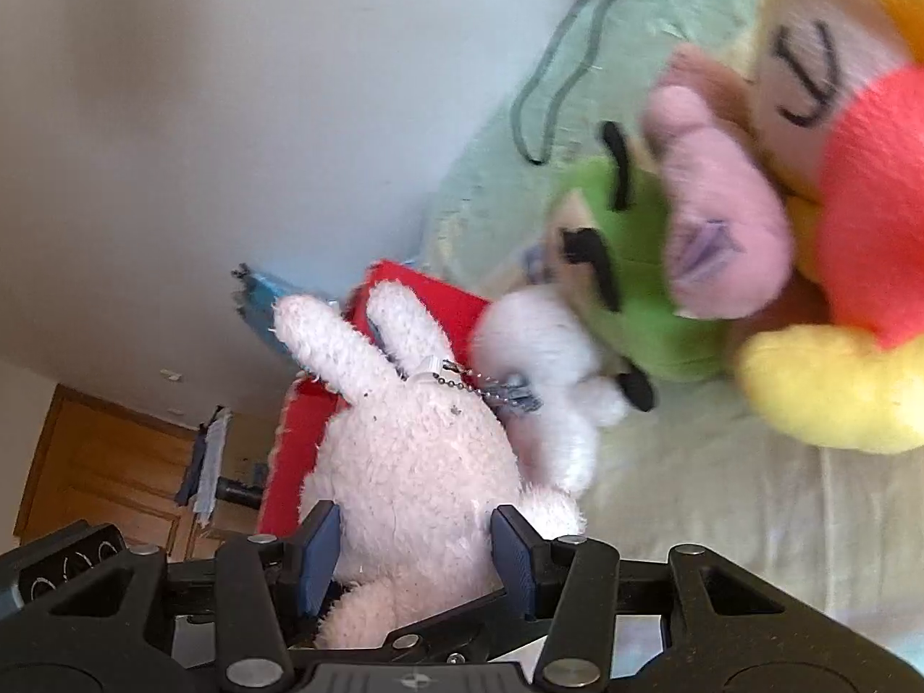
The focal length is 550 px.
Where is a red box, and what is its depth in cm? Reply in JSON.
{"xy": [312, 405], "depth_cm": 59.2}
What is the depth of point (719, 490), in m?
0.18
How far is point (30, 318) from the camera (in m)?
1.60
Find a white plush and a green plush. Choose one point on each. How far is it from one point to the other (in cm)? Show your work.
White plush: at (529, 334), depth: about 25.5 cm
Green plush: at (610, 268), depth: about 17.9 cm
Offset across the image: about 2.2 cm
Depth offset = 25.5 - 17.9 = 7.6 cm
Distance = sqrt(offset across the image^2 + depth offset^2) = sqrt(2.2^2 + 7.6^2) = 7.9 cm
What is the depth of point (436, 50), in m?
0.60
